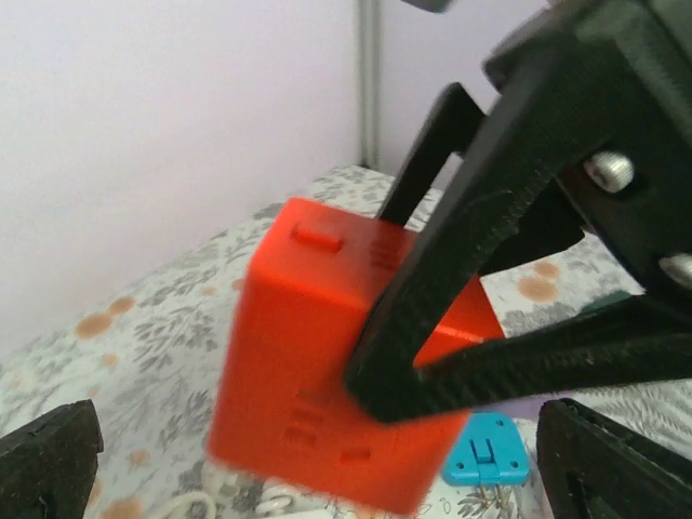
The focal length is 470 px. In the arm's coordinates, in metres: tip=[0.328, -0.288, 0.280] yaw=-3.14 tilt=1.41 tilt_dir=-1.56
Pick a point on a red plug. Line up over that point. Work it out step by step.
Red plug: pixel (310, 357)
Spot straight below the gripper: below the image
Error right in the image ~ 0.000 m
Error up in the image ~ 0.013 m
Image right, in the arm's axes = (cos(yaw), sin(yaw)) = (cos(-3.14), sin(-3.14)) = (-1.000, -0.002)
Image up, in the arm's axes = (-sin(yaw), cos(yaw)) = (0.002, -1.000)
Move = error right * image right + error up * image up = 0.000 * (-1.000, -0.002) + 0.013 * (0.002, -1.000) = (0.000, -0.013) m
New position = tip + move = (0.328, -0.288) + (0.000, -0.013) = (0.328, -0.301) m
Distance to move = sqrt(0.000**2 + (-0.013)**2) = 0.013 m
Lined up before moving (within 0.02 m)? 0.013 < 0.02, so yes
